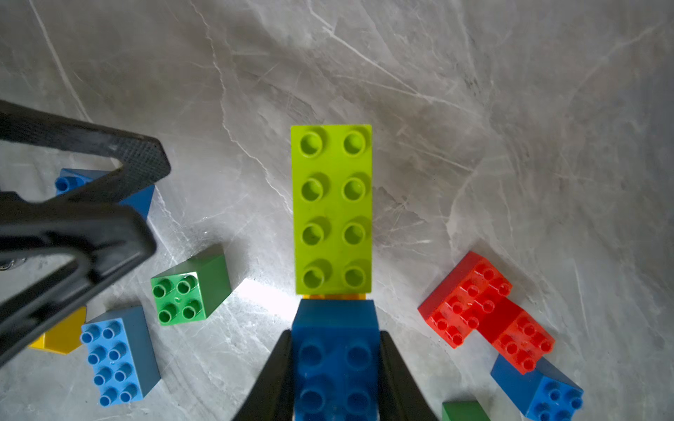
Q1. If the lime-green brick located at (331, 149) and the square blue brick located at (544, 393) traded places, would the square blue brick located at (544, 393) end up to the right or left of the lime-green brick located at (331, 149)?
A1. Left

Q2. Looking at this photo, which side of the lime-green brick located at (331, 149) holds the square blue brick located at (544, 393), right or left?
A2. Right

Q3. Which statement about distance from the camera is true: the lime-green brick located at (331, 149) is nearer or the square blue brick located at (544, 393) is nearer?
A3. The lime-green brick is nearer

